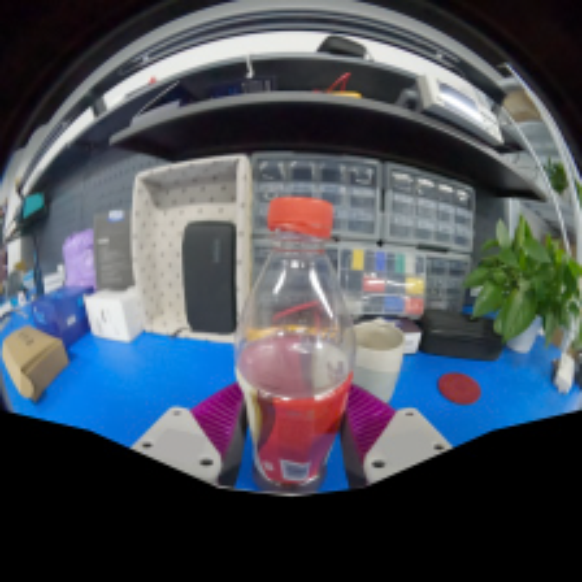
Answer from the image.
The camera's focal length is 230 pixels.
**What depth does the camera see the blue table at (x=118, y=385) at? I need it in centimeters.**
Around 24.5 centimeters.

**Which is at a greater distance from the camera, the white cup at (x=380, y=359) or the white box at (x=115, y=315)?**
The white box is the more distant one.

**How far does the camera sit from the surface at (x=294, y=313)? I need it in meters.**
I'd estimate 0.086 meters.

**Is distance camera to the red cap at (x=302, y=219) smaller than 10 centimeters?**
Yes

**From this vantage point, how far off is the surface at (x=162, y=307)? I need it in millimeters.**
About 490 millimeters.

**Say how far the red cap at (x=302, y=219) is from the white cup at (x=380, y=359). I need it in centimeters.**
Around 18.5 centimeters.

